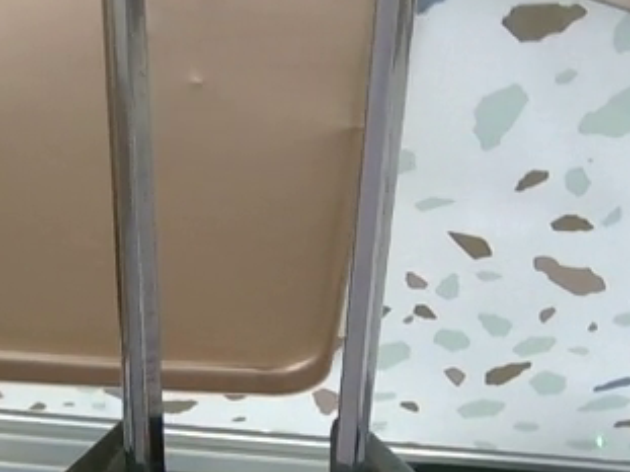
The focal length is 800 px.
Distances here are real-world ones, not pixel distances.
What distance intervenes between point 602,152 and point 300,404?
16.4 centimetres

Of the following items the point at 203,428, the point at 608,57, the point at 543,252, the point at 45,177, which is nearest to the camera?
the point at 608,57

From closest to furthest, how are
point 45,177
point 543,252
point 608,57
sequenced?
point 608,57 < point 45,177 < point 543,252

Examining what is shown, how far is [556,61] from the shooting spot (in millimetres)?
218

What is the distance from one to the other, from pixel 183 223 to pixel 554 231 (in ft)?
0.390

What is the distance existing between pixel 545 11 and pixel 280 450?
233 millimetres

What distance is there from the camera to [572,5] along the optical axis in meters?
0.207

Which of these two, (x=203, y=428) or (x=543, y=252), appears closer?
(x=543, y=252)

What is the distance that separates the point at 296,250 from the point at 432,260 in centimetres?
4.6

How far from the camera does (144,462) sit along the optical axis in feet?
0.383

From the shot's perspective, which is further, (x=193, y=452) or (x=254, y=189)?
(x=193, y=452)

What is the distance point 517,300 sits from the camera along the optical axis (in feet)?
0.949

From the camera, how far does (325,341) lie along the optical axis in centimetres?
30.3

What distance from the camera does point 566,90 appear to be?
224 millimetres

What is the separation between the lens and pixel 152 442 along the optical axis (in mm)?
130

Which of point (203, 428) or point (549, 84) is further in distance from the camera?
point (203, 428)

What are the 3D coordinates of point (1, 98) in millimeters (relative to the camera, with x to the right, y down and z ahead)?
(-87, -38, 221)

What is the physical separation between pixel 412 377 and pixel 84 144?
16.4cm

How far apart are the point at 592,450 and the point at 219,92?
0.832 ft

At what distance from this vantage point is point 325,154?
0.780 ft

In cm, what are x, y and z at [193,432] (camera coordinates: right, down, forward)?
(-5.6, 9.0, 35.6)

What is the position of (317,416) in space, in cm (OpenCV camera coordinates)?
(0.1, 8.0, 34.7)

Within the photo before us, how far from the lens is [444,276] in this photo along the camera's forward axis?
27.9cm
